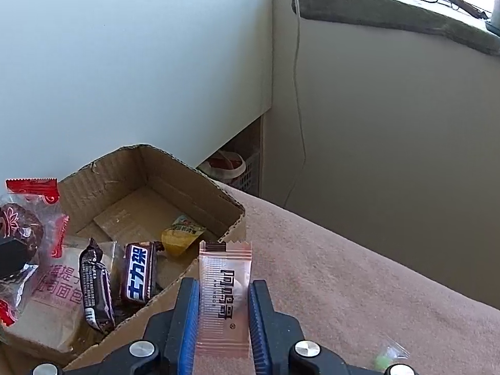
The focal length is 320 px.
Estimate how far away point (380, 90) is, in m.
0.527
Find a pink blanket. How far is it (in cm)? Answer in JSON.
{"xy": [448, 347], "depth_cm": 20.1}
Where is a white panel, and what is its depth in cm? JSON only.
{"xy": [90, 29], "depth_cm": 30.2}
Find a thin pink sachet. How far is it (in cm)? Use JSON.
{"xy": [224, 295], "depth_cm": 12.1}
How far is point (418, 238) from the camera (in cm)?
64.3
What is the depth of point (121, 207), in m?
0.340
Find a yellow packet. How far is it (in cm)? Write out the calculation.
Location: (182, 236)
Edge pixels: (164, 250), (194, 221)
Span in pixels = √((194 − 164)² + (250 − 221)²) = 42 px
Physical span ≈ 3.9 cm
Depth = focal length × physical span / span in pixels = 320 × 3.9 / 42 = 29.7 cm
